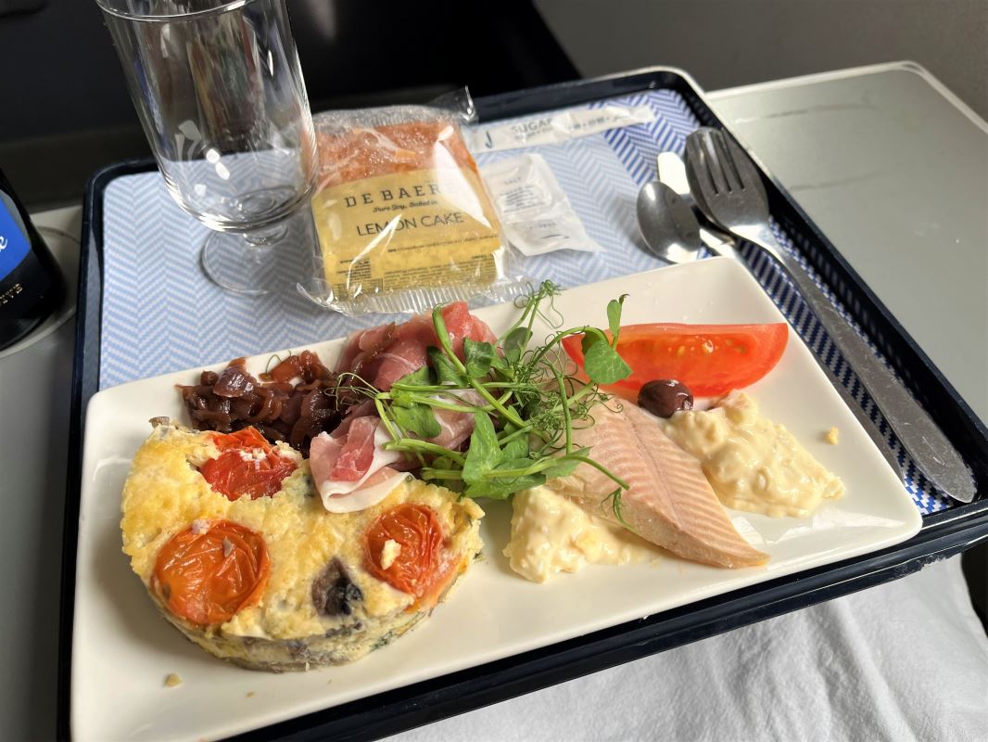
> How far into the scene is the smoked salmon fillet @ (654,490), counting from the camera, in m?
The smoked salmon fillet @ (654,490) sits about 0.329 m away.
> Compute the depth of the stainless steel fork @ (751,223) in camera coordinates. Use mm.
The stainless steel fork @ (751,223) sits about 439 mm away.
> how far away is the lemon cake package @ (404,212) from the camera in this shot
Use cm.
Close to 41.3 cm.
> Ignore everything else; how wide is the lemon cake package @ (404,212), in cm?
7.8 cm
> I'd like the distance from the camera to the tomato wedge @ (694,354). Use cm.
The camera is 36.3 cm from the tomato wedge @ (694,354).
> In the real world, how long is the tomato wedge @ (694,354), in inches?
My estimate is 2.7 in.
